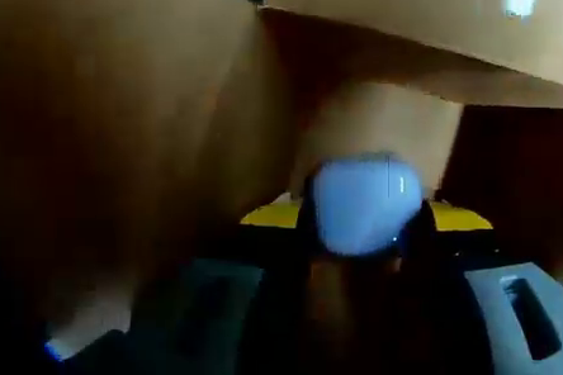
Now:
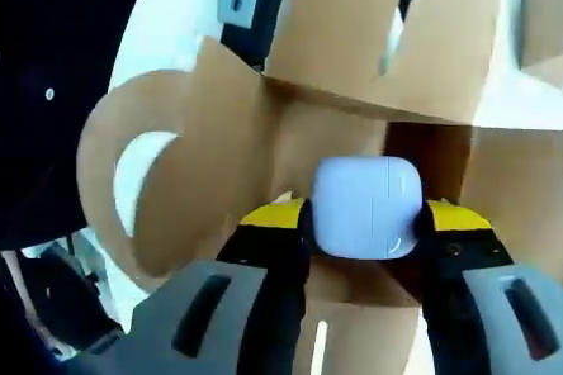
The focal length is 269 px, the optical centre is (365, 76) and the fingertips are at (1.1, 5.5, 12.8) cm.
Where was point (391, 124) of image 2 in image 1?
[468, 110]
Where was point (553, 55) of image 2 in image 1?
out of view
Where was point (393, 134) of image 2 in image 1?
[468, 124]
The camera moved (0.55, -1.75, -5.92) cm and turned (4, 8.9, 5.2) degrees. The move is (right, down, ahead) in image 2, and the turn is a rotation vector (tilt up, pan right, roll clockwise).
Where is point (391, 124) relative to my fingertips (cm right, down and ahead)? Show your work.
Same point in image 1: (468, 110)
Lens distortion: too large to triangulate
Estimated depth ≈ 18.5 cm
Right of the camera = (x - centre x) × depth / focal length = (391 - 365) × 18.5 / 269 = 1.8 cm
Down from the camera = (y - centre y) × depth / focal length = (124 - 76) × 18.5 / 269 = 3.3 cm
Offset = (right, down, depth) - fingertips = (1.8, 3.3, 18.5) - (1.1, 5.5, 12.8) = (0.7, -2.2, 5.7) cm
Between the fingers? no
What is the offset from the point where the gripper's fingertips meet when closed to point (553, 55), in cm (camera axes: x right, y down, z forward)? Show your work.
Same point in image 1: out of view, so can't triangulate
Estimated depth ≈ 17.3 cm
Right of the camera ≈ 14.8 cm
Down from the camera ≈ -1.7 cm
Offset = (right, down, depth) - fingertips = (14.8, -1.7, 17.3) - (1.1, 5.5, 12.8) = (13.7, -7.2, 4.5) cm
Between the fingers? no
